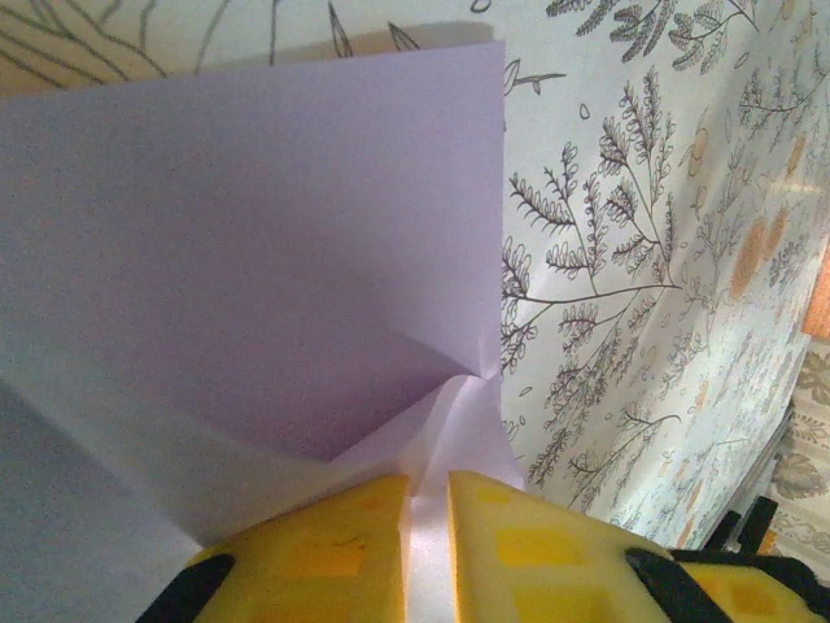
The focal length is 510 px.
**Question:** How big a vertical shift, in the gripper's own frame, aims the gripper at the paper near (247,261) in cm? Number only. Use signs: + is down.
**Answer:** -5

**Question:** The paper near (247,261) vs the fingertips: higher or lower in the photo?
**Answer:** higher

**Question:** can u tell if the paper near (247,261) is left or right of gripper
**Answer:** left

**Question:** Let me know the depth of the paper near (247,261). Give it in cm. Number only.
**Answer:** 6

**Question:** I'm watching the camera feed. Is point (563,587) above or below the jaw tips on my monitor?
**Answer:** below

